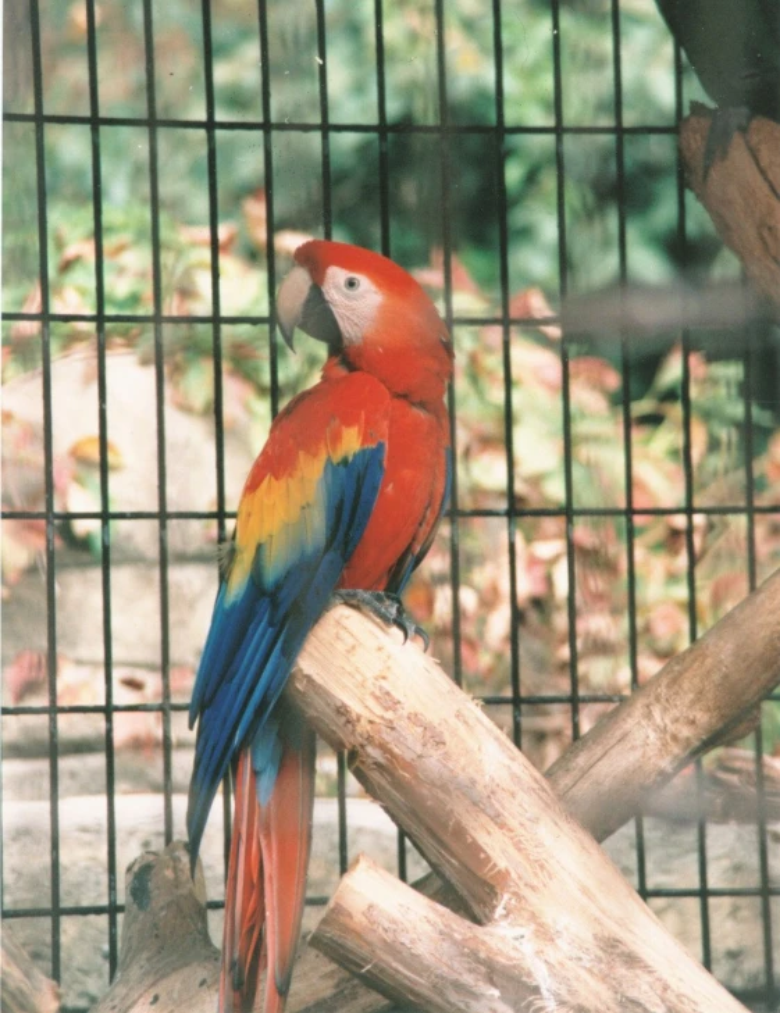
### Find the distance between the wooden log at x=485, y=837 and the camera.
1.31m

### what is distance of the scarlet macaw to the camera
1.41m

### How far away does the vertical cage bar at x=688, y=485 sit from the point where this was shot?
1.60m

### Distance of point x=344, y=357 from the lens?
1.49m

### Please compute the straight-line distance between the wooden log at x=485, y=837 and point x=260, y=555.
0.30m

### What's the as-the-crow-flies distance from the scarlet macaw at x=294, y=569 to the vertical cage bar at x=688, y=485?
0.40m

